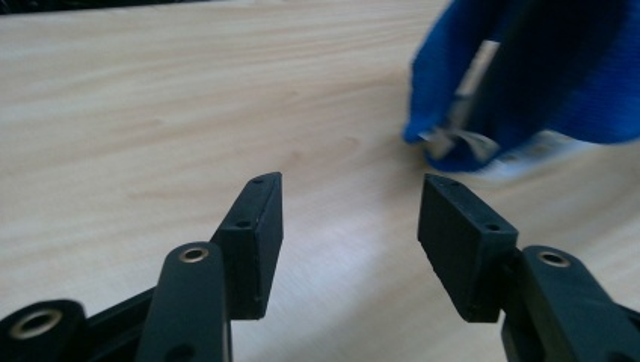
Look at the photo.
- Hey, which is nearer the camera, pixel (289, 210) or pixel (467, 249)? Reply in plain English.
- From the camera's viewpoint, the closer of pixel (289, 210) and pixel (467, 249) is pixel (467, 249).
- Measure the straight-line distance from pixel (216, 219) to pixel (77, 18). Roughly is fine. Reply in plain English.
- The 3D distance between pixel (216, 219) and pixel (77, 18) comes to 26 centimetres.
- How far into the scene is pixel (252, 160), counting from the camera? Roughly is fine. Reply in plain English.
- Relative to the camera, pixel (252, 160) sits at a depth of 20 centimetres.
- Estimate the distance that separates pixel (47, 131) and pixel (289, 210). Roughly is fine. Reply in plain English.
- Straight-line distance, pixel (47, 131) to pixel (289, 210): 16 centimetres.
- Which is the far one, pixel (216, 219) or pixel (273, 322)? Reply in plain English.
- Given pixel (216, 219) and pixel (273, 322), the farther one from the lens is pixel (216, 219).
